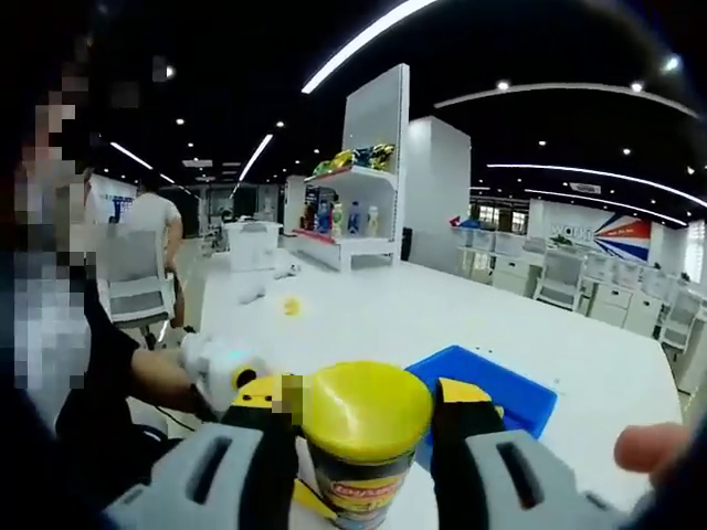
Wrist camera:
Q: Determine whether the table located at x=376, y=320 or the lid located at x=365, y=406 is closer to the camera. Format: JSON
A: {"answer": "lid"}
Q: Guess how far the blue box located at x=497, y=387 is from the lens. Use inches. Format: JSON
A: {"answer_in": 12.2}
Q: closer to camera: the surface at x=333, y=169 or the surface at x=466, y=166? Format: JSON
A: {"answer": "surface at x=333, y=169"}
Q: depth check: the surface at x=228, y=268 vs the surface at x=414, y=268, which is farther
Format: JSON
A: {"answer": "surface at x=414, y=268"}
